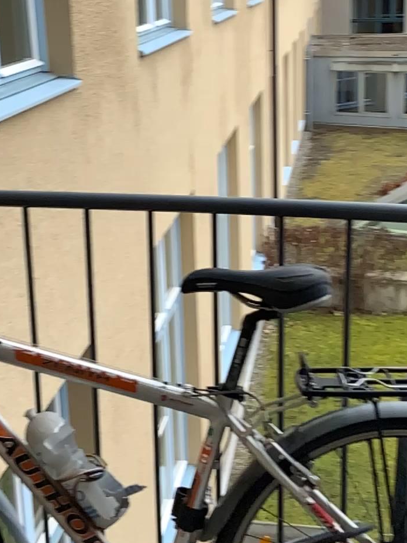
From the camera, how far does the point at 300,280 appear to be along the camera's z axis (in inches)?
63.8

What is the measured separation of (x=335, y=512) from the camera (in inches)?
70.7

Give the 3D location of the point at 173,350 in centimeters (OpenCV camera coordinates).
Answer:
(-6, 15, 184)

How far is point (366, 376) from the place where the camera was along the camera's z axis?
1.78 meters

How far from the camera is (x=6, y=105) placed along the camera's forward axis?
3588 millimetres

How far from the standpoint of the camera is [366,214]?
5.55 ft

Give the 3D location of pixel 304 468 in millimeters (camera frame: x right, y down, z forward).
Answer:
(198, 385, 1854)

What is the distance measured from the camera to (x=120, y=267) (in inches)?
72.3

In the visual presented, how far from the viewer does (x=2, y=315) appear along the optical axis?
3.60 m

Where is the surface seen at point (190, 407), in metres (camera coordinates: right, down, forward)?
(-0.02, 0.24, 1.66)

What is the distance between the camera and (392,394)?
173cm

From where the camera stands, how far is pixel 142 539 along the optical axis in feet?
5.84
